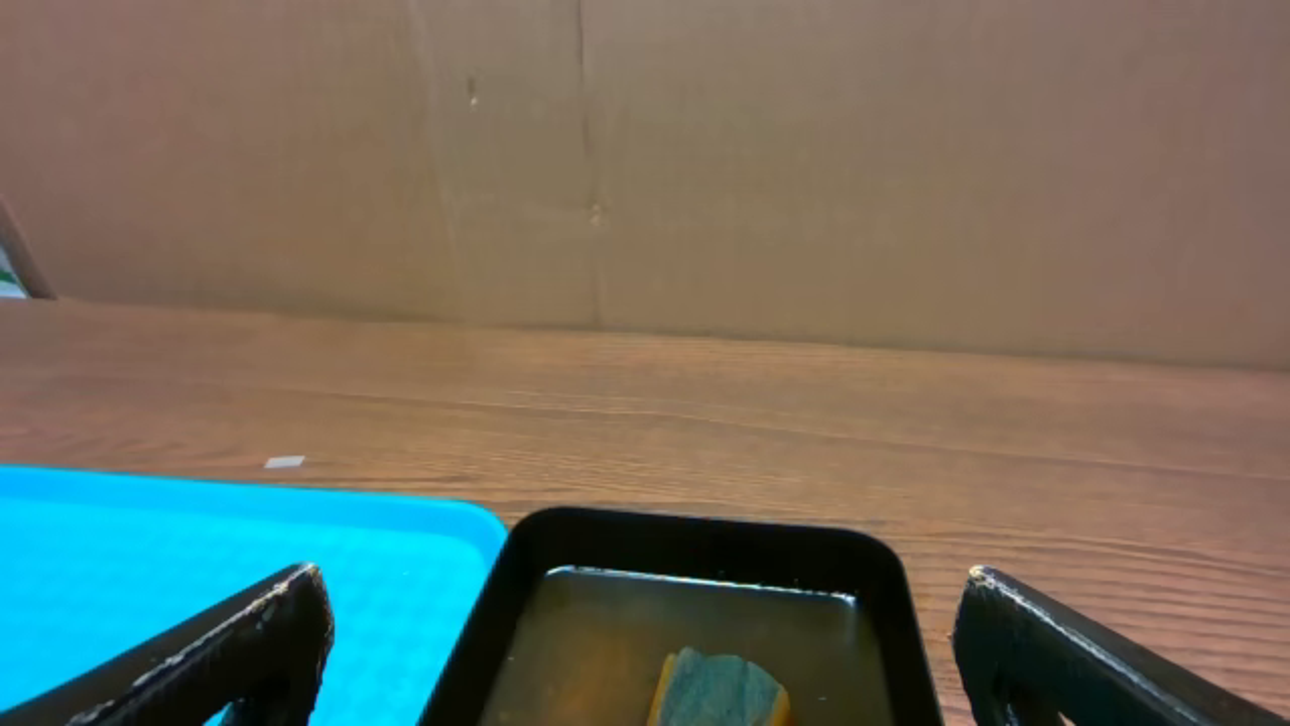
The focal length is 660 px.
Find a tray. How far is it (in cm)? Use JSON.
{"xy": [619, 585], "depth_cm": 34.0}
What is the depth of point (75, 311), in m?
0.737
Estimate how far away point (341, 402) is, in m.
0.528
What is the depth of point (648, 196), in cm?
57.6
